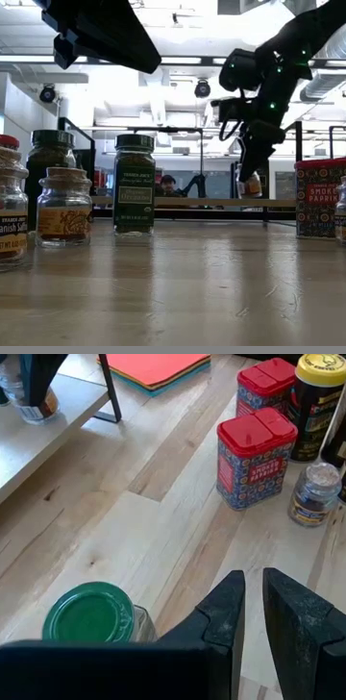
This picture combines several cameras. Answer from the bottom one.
By how much does the camera's distance to the small cork jar seen at x=315, y=493 exceed its distance to the green-lidded jar seen at x=89, y=618?
104 mm
Which of the two, the surface at x=98, y=470 or the surface at x=313, y=656, is further from the camera?
The surface at x=98, y=470
I need to know which of the surface at x=283, y=656 and the surface at x=335, y=463 is farther from the camera.
The surface at x=335, y=463
The surface at x=5, y=428 or the surface at x=291, y=541, which one's closer?
The surface at x=291, y=541
Along the viewing direction, how far away is the surface at x=130, y=433?
411 mm
How far does the small cork jar seen at x=315, y=493 sit from the green-lidded jar seen at x=89, y=618?
211 mm
